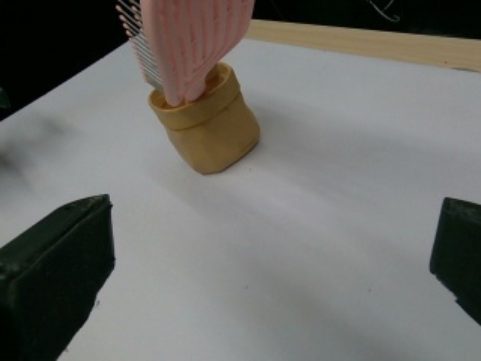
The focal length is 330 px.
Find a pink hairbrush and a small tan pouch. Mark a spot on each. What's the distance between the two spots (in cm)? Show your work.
Pink hairbrush: pixel (185, 38), depth ≈ 18.3 cm
Small tan pouch: pixel (211, 125), depth ≈ 27.2 cm
Gap across the image ≈ 3.5 cm
Depth gap = 27.2 − 18.3 = 8.9 cm
Distance = √(gap across the image² + depth gap²) = √(3.5² + 8.9²) = 9.6 cm
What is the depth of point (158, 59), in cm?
18.4
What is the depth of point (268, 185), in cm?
28.1
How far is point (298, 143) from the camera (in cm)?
30.7
